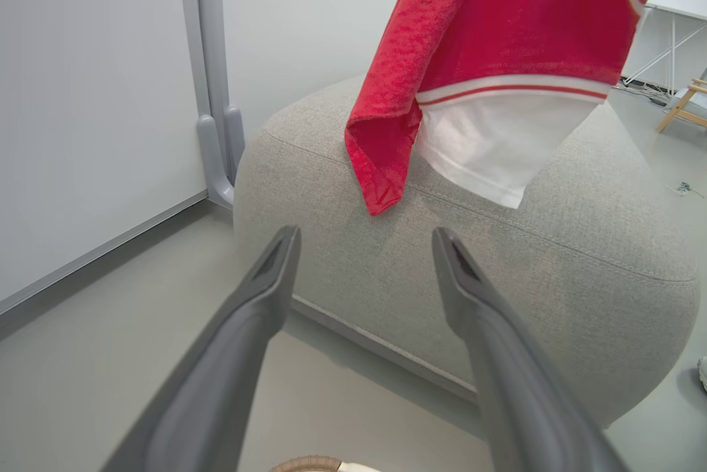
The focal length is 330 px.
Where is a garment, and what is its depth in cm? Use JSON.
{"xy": [498, 62], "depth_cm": 25.1}
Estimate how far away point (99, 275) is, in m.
0.568
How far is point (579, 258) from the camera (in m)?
0.301
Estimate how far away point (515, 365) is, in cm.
6.4
